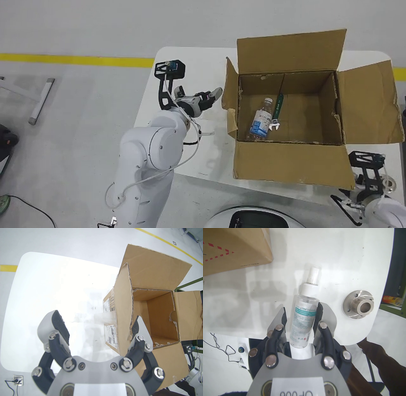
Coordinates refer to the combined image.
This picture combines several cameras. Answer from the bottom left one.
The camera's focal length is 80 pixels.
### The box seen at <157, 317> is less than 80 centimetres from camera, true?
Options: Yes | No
Yes

